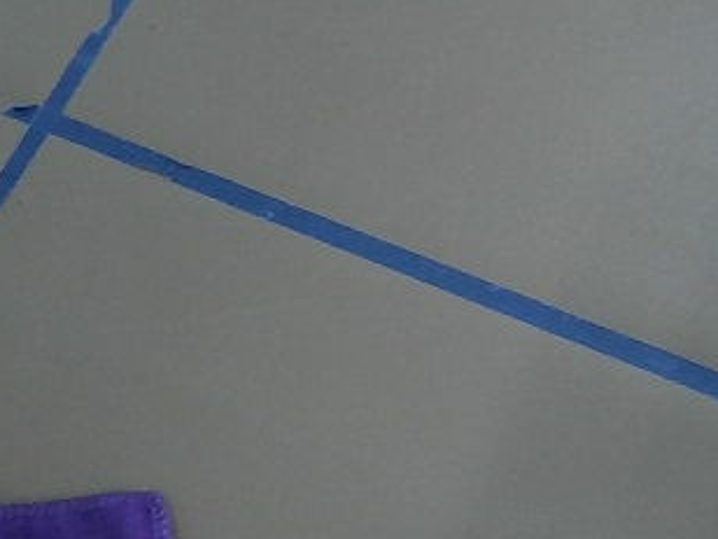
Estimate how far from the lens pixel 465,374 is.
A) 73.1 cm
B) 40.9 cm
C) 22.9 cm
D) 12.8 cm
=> B)
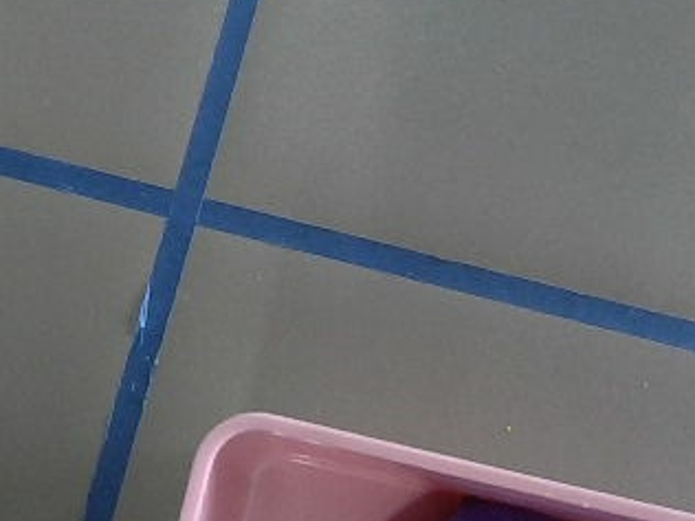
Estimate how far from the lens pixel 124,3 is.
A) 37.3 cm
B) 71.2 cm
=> A)
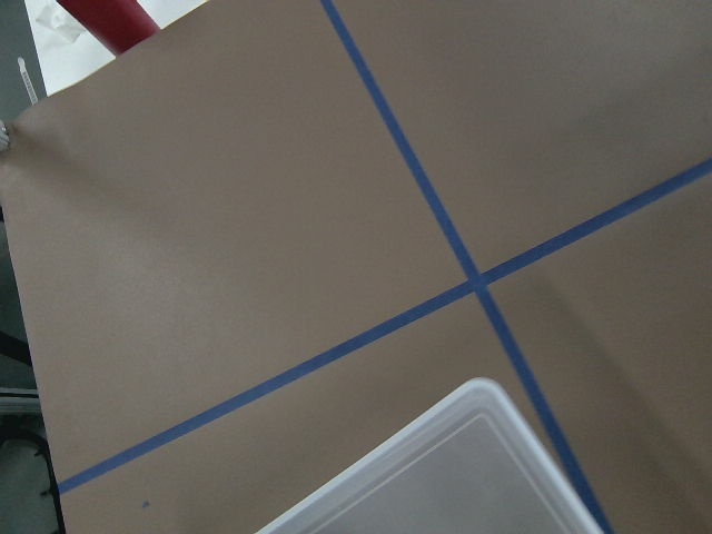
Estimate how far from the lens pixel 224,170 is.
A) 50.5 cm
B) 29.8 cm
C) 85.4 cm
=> A)
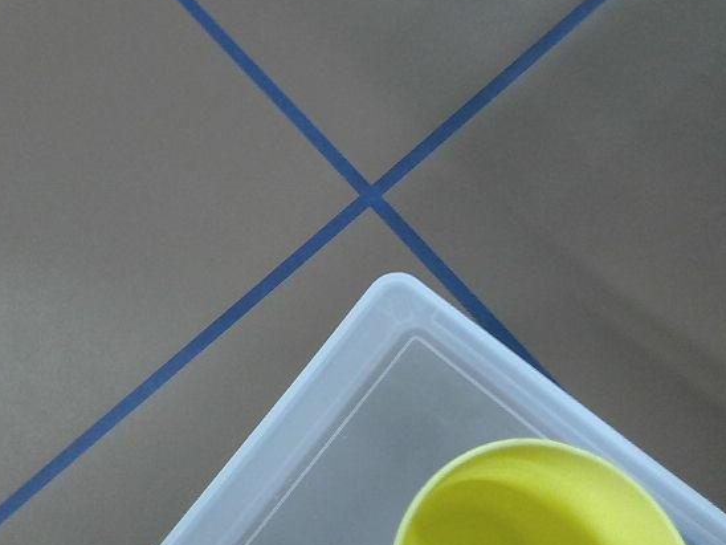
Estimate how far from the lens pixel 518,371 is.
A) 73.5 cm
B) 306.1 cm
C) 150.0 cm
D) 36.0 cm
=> D)
